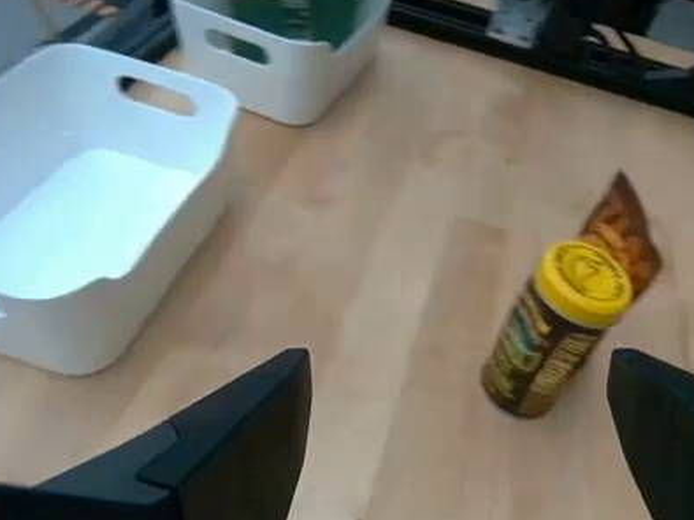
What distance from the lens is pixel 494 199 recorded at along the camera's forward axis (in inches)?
18.71

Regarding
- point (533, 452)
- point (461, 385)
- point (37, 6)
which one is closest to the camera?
point (533, 452)

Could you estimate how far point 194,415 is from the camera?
0.078 metres

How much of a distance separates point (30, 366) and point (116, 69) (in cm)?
20.4

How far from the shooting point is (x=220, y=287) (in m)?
0.383

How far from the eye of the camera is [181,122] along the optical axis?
1.375 feet

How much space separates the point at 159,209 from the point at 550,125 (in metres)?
0.381

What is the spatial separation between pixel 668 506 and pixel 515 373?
0.238m

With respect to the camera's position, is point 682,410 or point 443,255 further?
point 443,255

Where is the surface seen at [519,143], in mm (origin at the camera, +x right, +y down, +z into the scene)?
(165, -111, 535)

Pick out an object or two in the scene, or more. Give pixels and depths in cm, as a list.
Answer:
- yellow-lidded jar [556, 324]: 27.4 cm

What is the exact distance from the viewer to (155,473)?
62 mm

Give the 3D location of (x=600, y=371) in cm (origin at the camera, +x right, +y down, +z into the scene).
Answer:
(17.0, 7.5, 36.5)

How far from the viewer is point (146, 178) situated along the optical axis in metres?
0.439

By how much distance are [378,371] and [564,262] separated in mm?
134

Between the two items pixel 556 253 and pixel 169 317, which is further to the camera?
pixel 169 317

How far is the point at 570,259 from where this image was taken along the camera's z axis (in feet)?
0.914

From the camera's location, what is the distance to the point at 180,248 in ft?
1.204
